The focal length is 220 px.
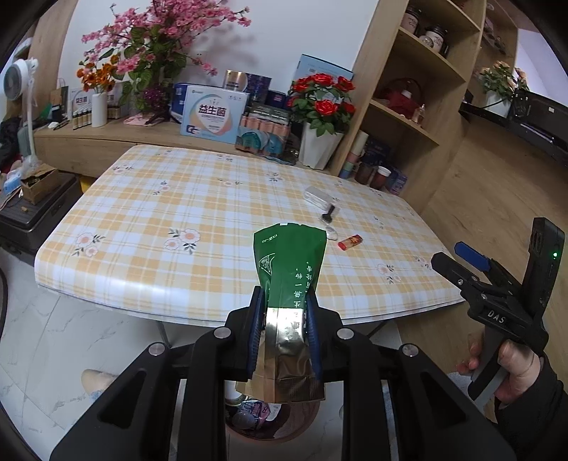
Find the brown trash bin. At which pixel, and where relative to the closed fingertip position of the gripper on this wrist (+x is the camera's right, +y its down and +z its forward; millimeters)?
(309, 420), offset (60, 379, 225)

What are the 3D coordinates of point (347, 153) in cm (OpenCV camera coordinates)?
(26.5, -33.6, 82.6)

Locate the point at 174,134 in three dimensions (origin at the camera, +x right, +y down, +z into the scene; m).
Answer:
(-0.492, -0.457, 0.829)

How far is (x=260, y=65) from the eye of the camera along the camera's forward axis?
0.88 metres

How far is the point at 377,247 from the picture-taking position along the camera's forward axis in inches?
21.17

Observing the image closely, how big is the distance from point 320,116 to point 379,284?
62.7 centimetres

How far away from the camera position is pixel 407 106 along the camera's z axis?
2.666 feet

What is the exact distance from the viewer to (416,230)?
0.72 meters

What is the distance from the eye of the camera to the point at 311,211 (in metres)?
0.57

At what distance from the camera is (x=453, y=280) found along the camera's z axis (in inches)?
5.80

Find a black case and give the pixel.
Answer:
[32,212]

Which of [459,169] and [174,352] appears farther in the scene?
[459,169]

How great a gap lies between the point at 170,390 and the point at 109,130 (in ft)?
4.08

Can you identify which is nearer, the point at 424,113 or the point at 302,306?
the point at 302,306

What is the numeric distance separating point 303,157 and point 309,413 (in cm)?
91.5

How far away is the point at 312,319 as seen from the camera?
0.09m

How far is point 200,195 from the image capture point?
18.90 inches

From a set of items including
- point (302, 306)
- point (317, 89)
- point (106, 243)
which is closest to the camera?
point (302, 306)

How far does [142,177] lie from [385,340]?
1.16 m
